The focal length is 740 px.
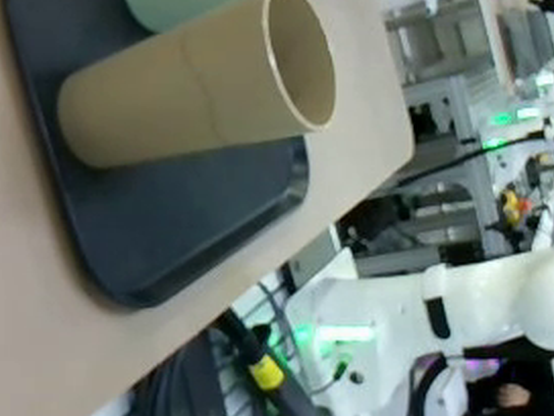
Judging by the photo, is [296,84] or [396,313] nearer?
[296,84]

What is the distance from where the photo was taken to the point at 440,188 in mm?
2727

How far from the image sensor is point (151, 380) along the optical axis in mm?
677

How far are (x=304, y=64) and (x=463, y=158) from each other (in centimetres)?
199.9

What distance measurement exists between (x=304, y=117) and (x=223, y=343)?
0.448 m

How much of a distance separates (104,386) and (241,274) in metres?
0.184

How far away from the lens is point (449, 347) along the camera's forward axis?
0.945m

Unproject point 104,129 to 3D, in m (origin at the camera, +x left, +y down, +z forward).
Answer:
(0.102, -0.047, 0.431)

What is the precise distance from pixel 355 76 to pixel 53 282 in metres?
0.586

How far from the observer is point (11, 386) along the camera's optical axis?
1.240 feet

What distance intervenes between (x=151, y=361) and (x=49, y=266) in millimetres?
107

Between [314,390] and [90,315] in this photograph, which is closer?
[90,315]

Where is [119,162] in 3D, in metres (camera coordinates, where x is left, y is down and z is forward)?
(0.099, -0.029, 0.457)

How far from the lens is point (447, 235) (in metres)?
2.634

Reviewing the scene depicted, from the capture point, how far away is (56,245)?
0.430m

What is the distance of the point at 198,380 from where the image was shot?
74.1 centimetres

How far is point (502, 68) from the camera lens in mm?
2199

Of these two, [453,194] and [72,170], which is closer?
[72,170]

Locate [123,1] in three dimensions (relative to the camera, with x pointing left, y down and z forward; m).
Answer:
(0.112, -0.151, 0.521)

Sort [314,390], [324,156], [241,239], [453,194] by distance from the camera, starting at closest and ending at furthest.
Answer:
1. [241,239]
2. [324,156]
3. [314,390]
4. [453,194]

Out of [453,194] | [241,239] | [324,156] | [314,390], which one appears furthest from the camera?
[453,194]

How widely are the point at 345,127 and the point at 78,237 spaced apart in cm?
48.8

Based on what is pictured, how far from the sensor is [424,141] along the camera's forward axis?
2708mm
